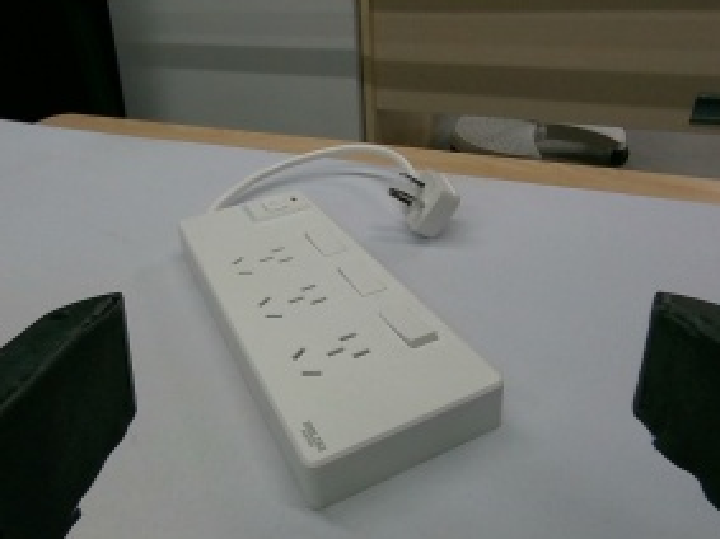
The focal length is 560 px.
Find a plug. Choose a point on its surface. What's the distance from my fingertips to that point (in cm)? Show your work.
Where the fingertips would meet: pixel (378, 309), depth ~ 11.2 cm
Plug: pixel (431, 204), depth ~ 34.3 cm
Forward = object depth - fingertip depth = 34.3 - 11.2 = 23.1 cm
Right of the fingertips ~ 5.1 cm
Down from the fingertips ~ -5.1 cm
Straight-line distance = sqrt(forward**2 + right**2 + down**2) = sqrt(23.1**2 + 5.1**2 + (-5.1)**2) = 24.2 cm
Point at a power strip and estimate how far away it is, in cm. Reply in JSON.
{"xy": [375, 387], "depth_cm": 21.7}
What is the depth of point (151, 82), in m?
1.790
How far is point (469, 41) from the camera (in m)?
1.361
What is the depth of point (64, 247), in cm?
38.2
